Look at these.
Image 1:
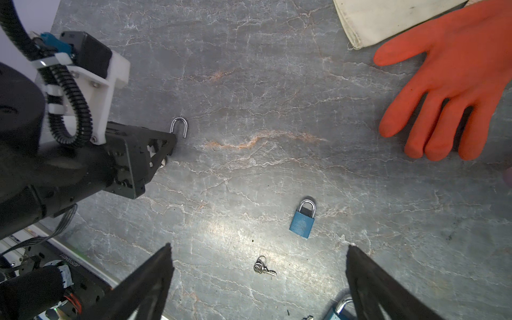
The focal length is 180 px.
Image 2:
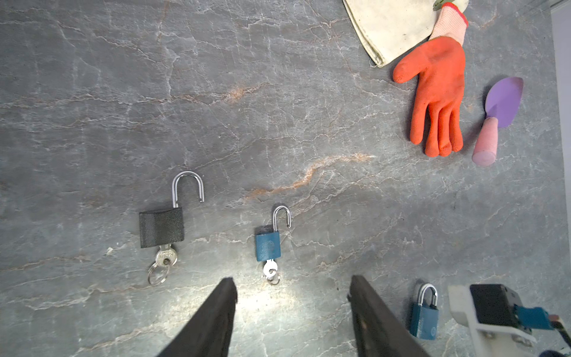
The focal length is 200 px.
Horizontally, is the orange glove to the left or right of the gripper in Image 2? right
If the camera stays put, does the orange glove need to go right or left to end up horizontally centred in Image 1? left
